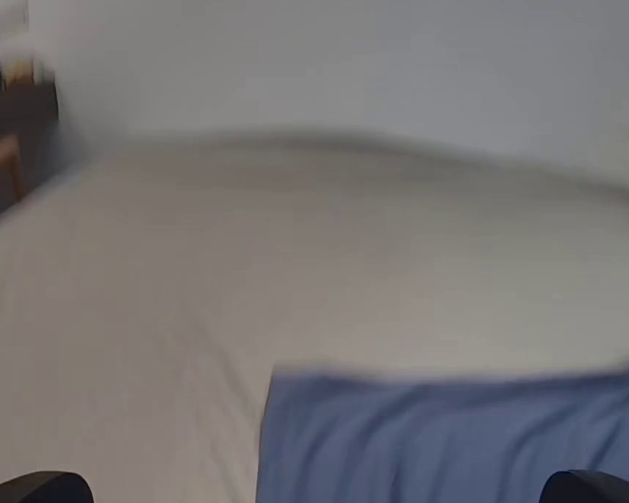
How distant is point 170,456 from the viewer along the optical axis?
34.9 cm

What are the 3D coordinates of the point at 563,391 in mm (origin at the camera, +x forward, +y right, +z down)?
(427, 301, 165)

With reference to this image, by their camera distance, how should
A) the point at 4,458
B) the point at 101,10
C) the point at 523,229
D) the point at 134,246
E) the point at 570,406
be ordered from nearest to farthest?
the point at 4,458, the point at 570,406, the point at 134,246, the point at 523,229, the point at 101,10

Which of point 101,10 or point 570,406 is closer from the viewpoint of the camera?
point 570,406

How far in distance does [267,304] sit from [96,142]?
1.133 m

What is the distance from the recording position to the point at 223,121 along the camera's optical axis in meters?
1.251

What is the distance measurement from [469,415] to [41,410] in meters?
0.469

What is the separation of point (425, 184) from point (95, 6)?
116.8cm

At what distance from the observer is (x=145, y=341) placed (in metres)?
0.485

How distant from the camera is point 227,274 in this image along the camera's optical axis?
2.045 ft

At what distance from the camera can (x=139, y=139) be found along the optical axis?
4.275ft

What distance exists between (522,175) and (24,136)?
61.86 inches

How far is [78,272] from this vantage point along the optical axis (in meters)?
0.614

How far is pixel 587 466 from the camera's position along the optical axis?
0.332 m

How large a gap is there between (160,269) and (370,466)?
0.440 meters

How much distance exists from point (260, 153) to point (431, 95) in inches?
20.78

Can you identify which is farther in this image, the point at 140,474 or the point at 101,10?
the point at 101,10

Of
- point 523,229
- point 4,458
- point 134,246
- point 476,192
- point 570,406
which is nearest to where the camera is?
point 4,458

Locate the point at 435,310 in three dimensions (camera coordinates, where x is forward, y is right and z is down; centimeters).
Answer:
(56.4, 16.9, 8.1)

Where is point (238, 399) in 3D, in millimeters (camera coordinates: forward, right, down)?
(417, -81, 156)

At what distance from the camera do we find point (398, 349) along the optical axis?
49.4cm

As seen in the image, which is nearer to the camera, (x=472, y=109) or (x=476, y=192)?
(x=476, y=192)

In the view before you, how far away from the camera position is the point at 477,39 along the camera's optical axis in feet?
3.437
